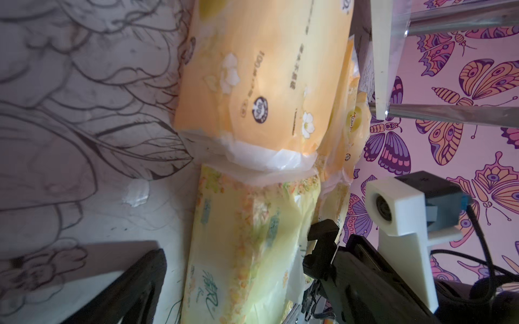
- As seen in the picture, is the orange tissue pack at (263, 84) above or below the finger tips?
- above
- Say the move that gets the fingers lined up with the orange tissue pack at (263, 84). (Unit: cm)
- 0.5cm to the right and 8.0cm up
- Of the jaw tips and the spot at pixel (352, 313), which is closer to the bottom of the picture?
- the spot at pixel (352, 313)
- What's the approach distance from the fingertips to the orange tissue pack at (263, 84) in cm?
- 1.7cm
